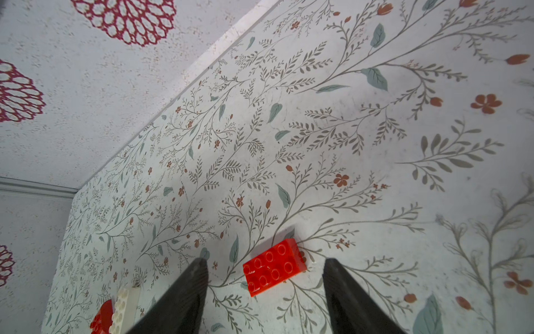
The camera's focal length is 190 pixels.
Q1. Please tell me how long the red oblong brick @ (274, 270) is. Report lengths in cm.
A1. 6.6

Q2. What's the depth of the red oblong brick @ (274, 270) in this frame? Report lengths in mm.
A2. 189

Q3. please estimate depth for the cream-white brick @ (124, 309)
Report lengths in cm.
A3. 31.5

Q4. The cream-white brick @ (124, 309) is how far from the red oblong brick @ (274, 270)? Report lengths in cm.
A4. 30.7

